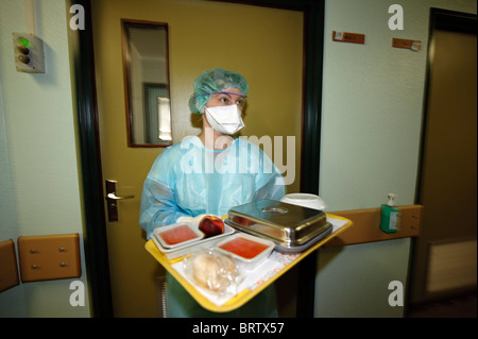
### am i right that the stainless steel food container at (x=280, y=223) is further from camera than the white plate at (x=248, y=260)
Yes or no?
yes

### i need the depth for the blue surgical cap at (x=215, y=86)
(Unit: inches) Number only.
42

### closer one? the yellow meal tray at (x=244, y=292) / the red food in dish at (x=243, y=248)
yellow meal tray

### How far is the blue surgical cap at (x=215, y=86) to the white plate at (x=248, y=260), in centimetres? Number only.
76

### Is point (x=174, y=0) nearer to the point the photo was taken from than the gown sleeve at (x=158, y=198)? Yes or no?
no

